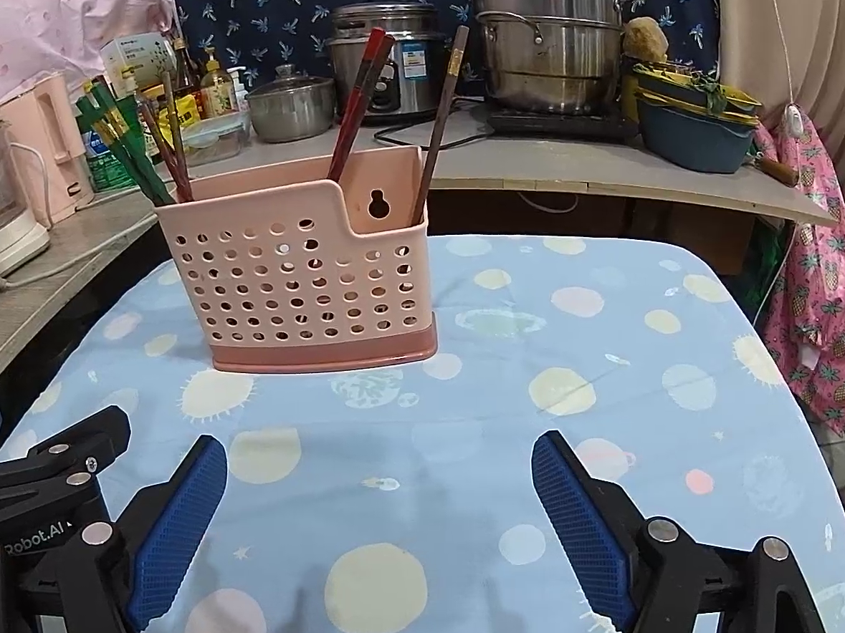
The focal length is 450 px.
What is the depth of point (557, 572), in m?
0.189
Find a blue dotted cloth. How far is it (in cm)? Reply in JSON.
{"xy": [378, 607], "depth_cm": 19.0}
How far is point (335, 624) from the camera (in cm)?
18.4
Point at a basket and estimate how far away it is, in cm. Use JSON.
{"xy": [303, 274], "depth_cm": 29.3}
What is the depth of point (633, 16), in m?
0.747
